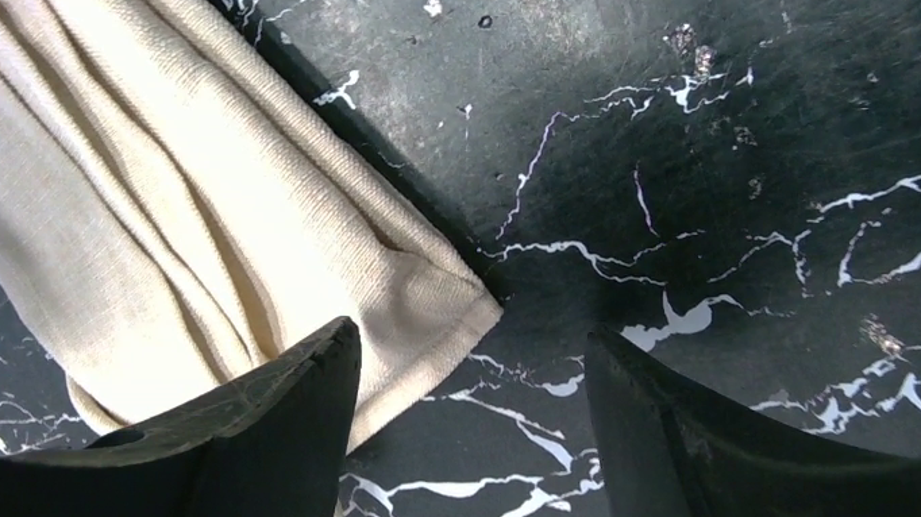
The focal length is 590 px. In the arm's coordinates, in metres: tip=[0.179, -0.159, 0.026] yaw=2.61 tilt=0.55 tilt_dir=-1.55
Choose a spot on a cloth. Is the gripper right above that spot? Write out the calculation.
Cloth: at (181, 227)
Going straight down, the gripper lands at: (483, 310)
Gap right in the picture ≈ -0.094 m
Gap up in the picture ≈ 0.014 m
Picture right, in the arm's axes = (cos(yaw), sin(yaw)) = (cos(2.61), sin(2.61)) = (-0.862, 0.507)
Picture up, in the arm's axes = (-sin(yaw), cos(yaw)) = (-0.507, -0.862)
Move = gap right × picture right + gap up × picture up = -0.094 × (-0.862, 0.507) + 0.014 × (-0.507, -0.862) = (0.074, -0.060) m
Target = tip + move = (0.179, -0.159) + (0.074, -0.060) = (0.253, -0.219) m
Length of the move = √(0.074² + (-0.060)²) = 0.095 m
Lined up (within 0.02 m)? 0.095 ≥ 0.02, so no
